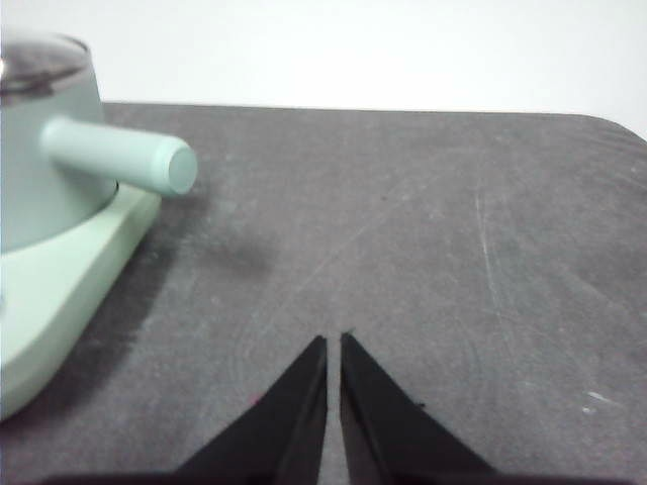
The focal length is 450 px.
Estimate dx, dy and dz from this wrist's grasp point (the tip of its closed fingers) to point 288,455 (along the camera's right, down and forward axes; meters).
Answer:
(-0.008, 0.003, -0.053)

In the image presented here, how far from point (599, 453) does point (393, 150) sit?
1.330 ft

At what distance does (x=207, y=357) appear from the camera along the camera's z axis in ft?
0.903

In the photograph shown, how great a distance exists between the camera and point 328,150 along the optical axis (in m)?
0.558

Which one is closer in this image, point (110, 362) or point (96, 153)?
point (96, 153)

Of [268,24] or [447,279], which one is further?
[268,24]

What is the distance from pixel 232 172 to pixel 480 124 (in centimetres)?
37.5

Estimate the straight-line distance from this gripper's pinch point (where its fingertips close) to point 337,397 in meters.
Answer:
0.142

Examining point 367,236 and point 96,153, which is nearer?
point 96,153

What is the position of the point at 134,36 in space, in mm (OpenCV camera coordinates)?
(-274, -285, 639)

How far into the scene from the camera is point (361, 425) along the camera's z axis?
0.085 m

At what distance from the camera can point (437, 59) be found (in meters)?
0.654

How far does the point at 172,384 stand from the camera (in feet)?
0.845

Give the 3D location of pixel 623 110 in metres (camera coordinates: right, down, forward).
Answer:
(0.441, -0.198, 0.692)

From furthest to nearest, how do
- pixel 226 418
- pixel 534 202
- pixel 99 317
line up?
pixel 534 202, pixel 99 317, pixel 226 418

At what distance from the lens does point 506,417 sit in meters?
0.248

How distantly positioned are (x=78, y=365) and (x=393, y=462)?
0.256 metres

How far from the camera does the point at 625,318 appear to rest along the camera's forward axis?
1.047 ft

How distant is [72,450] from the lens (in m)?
0.223

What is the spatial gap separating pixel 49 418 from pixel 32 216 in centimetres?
11.3

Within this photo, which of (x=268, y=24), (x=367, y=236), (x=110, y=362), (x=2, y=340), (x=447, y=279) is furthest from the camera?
(x=268, y=24)

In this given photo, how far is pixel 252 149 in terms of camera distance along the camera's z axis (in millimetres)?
552

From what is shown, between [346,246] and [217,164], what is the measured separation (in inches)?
8.28

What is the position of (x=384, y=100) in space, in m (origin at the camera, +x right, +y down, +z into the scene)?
(0.080, -0.212, 0.687)

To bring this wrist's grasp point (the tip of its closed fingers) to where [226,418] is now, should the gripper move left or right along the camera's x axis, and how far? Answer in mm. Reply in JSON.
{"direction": "left", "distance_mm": 56}

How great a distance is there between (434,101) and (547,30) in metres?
0.174

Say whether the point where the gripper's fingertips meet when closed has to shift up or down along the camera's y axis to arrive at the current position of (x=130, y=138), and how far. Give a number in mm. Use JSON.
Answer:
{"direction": "up", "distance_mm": 83}
